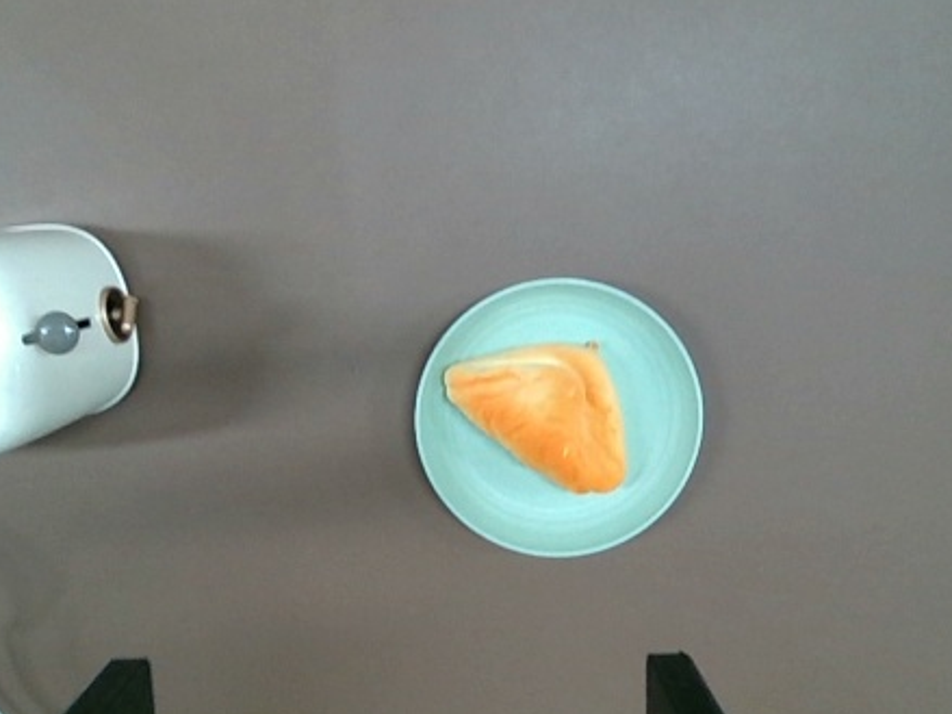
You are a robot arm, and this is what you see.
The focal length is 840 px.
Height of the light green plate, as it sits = 17 millimetres.
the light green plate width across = 201 millimetres.
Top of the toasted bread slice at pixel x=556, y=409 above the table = 46 millimetres.
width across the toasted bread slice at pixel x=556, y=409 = 106 millimetres.
